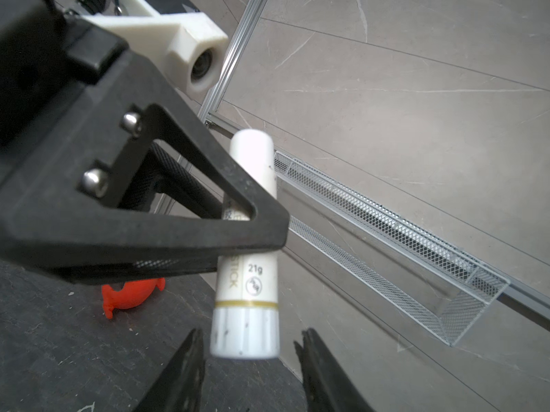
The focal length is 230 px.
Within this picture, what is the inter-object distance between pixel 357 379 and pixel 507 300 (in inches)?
12.93

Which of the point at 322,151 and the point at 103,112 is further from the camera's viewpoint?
the point at 322,151

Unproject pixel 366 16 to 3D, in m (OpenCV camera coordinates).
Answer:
(0.228, -0.447, 0.606)

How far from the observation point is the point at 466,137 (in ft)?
1.668

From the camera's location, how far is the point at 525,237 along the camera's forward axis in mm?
469

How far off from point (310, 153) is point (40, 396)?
643 mm

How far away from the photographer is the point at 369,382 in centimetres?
53.7

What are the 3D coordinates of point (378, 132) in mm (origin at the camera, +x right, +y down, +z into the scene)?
(242, -162, 571)

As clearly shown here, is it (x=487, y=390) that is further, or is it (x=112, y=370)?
(x=487, y=390)

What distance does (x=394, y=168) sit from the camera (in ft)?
1.815

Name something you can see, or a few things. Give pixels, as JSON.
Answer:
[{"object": "red toy", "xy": [131, 292]}]

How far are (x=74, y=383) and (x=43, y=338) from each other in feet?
0.284

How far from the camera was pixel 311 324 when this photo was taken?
594mm

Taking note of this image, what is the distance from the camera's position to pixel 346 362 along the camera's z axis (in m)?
0.557

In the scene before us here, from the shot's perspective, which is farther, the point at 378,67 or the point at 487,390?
the point at 378,67

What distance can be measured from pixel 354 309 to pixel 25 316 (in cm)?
62.7

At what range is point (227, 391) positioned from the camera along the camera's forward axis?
426mm

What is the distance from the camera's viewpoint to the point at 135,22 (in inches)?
3.71
